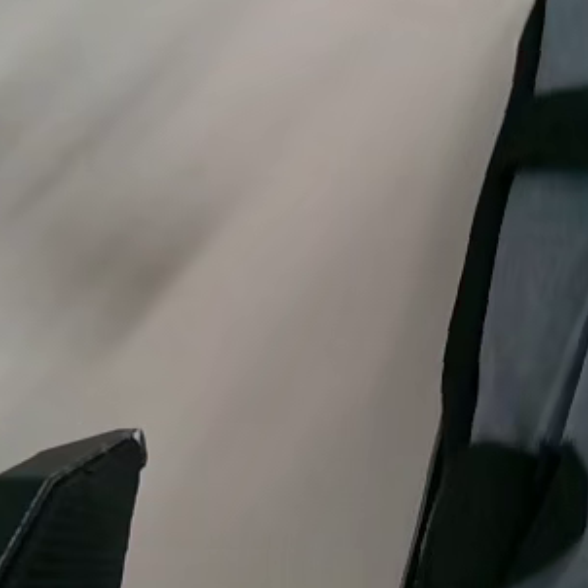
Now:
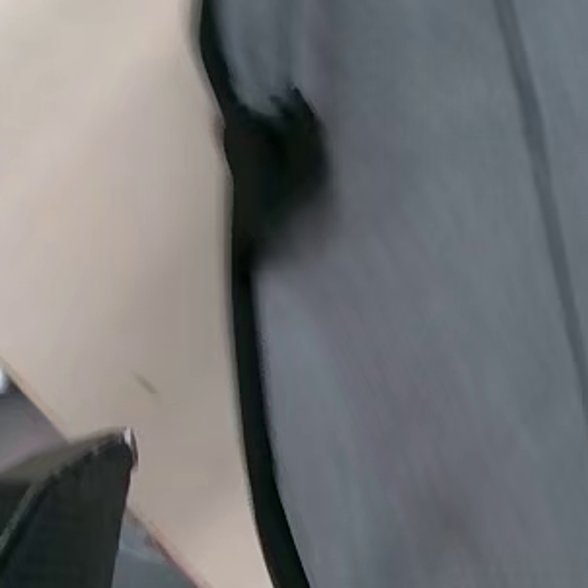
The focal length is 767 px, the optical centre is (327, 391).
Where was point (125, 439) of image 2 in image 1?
on the gripper
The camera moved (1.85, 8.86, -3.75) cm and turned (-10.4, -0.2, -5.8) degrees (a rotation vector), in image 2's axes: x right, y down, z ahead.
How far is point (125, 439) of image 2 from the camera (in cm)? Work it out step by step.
In image 1: it moves with the camera, so can't triangulate
Estimated depth ≈ 10.4 cm
